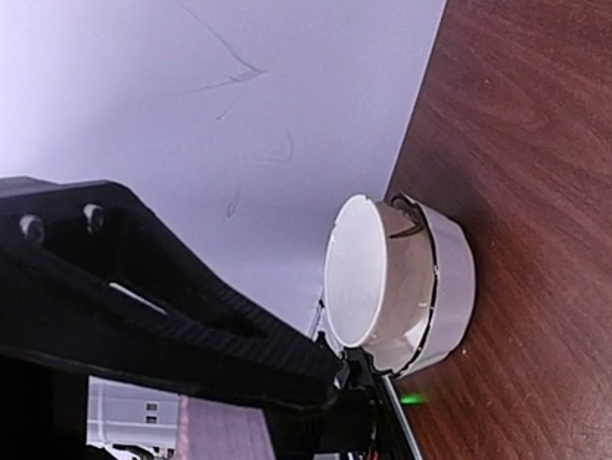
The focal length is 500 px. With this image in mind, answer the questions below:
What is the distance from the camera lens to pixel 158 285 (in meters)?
0.113

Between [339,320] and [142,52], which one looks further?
[142,52]

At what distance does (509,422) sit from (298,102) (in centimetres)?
35.6

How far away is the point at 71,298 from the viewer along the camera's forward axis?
7.4 centimetres

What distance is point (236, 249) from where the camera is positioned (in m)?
0.593

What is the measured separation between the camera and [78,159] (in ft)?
1.629

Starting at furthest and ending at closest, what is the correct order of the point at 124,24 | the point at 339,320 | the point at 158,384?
the point at 124,24 → the point at 339,320 → the point at 158,384

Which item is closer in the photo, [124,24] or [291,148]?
[124,24]

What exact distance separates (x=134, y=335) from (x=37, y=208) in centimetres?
3.8

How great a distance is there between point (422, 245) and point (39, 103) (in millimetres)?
397

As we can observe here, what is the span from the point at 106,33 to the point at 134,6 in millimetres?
38

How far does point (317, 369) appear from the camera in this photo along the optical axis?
0.087 meters

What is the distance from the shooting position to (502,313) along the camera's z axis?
31.4cm

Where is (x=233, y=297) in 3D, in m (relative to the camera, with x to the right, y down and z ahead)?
(-0.015, 0.014, 0.106)

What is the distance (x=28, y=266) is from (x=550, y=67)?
1.020 ft

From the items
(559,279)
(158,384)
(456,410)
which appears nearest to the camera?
(158,384)

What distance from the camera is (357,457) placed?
480 mm

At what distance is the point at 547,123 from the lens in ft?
0.940

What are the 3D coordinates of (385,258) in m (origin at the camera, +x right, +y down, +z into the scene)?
(0.052, 0.019, 0.328)

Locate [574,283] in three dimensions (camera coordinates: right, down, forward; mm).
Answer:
(152, 29, 255)

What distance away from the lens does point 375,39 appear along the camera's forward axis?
0.467 m

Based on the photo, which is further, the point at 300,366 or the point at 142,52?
the point at 142,52

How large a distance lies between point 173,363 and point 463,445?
0.316 meters
